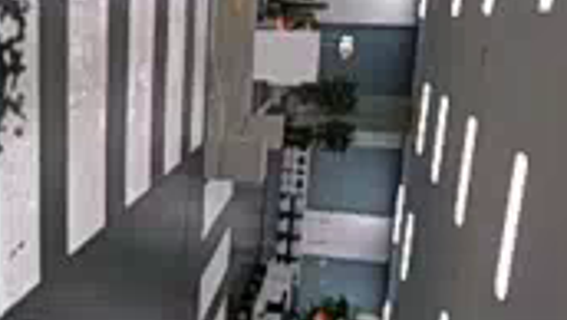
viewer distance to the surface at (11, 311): 2.63 meters.
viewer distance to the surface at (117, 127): 3.84 meters.
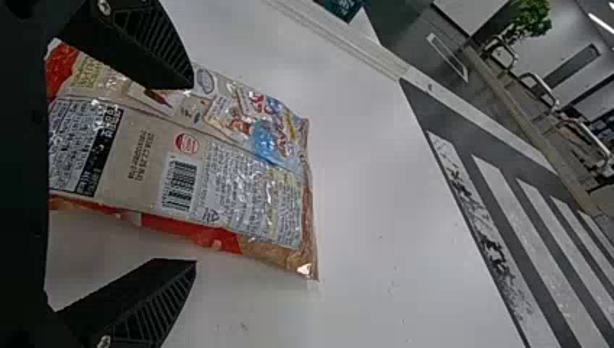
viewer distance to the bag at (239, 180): 0.22 meters.
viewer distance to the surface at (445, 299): 0.35 meters.
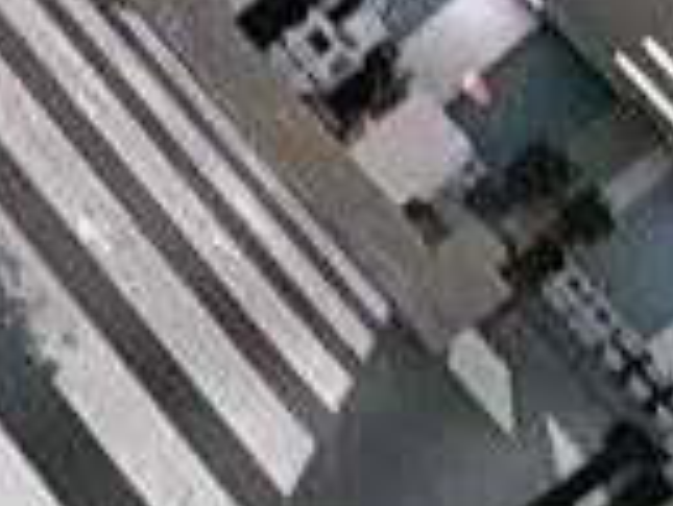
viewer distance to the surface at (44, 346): 2.60 meters.
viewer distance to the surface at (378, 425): 4.60 meters.
